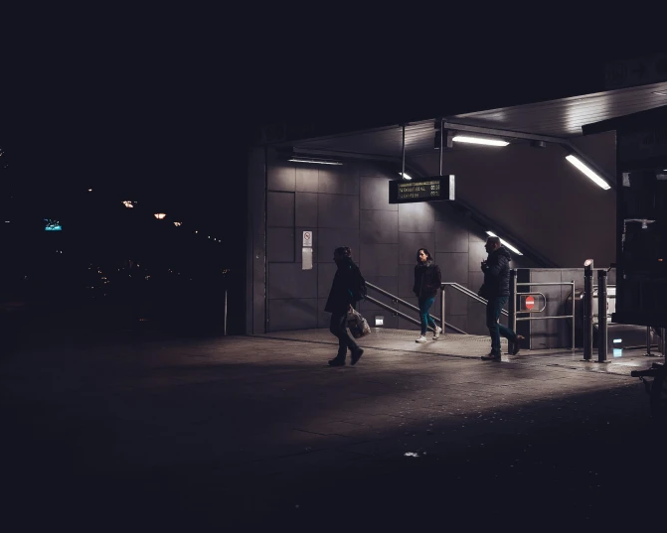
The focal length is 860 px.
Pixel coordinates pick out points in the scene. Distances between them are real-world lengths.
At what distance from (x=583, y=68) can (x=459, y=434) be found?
6.30m

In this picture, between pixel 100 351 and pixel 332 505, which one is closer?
pixel 332 505

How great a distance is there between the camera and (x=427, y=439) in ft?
23.7

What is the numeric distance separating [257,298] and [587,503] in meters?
13.0

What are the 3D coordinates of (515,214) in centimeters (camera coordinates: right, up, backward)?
(450, 128, -2119)

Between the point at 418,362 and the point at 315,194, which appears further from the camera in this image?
the point at 315,194

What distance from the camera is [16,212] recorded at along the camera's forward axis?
111ft

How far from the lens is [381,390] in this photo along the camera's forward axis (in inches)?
396

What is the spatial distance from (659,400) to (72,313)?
22714 mm

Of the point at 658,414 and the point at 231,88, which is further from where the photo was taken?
the point at 231,88

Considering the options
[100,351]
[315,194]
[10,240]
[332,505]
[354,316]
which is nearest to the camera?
[332,505]

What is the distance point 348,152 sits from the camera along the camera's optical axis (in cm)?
1918

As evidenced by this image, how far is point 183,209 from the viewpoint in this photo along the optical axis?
43.8 meters

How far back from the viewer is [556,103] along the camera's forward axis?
12.9m

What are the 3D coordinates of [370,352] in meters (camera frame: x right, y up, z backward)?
(0.62, -1.45, -14.33)

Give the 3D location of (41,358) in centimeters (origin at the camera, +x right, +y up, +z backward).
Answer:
(-460, -145, -1351)

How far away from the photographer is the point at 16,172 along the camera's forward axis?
32.3 metres

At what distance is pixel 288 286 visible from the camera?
18.4 m

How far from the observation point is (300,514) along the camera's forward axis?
5.00 m

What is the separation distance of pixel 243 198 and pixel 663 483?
13.1 meters

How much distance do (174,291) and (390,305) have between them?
5.83 m

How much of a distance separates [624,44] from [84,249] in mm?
41682

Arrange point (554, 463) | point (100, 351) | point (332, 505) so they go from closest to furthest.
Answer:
1. point (332, 505)
2. point (554, 463)
3. point (100, 351)
